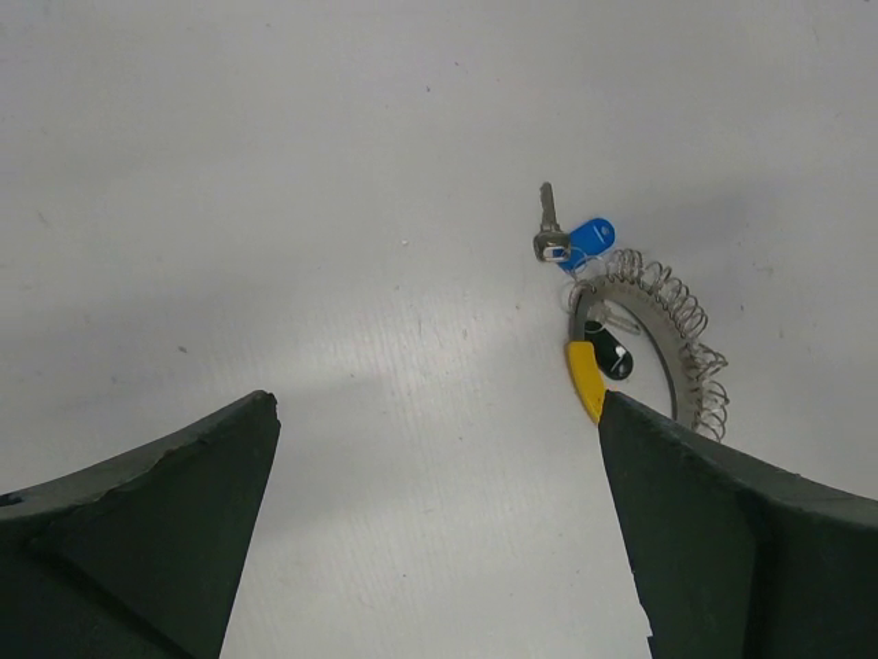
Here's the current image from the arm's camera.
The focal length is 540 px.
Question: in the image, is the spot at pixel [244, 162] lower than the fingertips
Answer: No.

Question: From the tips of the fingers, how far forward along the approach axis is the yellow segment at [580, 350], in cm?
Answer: 13.1cm.

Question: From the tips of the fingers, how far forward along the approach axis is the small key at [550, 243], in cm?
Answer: 18.3cm.

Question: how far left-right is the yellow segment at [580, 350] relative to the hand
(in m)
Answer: 0.088m right.

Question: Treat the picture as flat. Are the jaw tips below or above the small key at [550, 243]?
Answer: Below.

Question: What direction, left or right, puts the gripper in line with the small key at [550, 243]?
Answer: Right.

